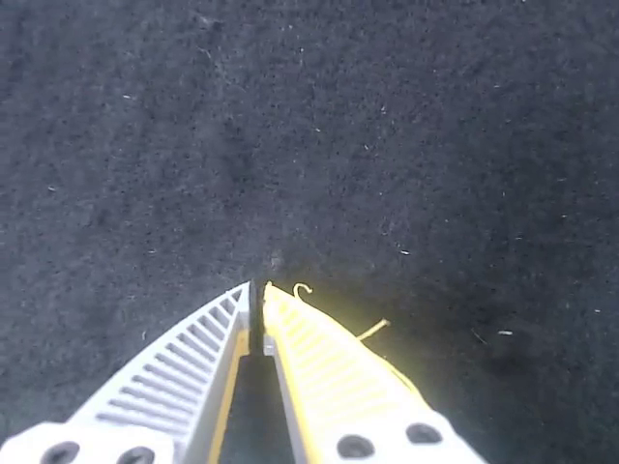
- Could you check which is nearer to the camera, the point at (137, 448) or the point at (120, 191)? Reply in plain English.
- The point at (137, 448) is in front.
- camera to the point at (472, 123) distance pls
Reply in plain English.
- The camera is 13.9cm from the point at (472, 123).
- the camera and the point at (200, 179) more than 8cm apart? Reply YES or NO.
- YES
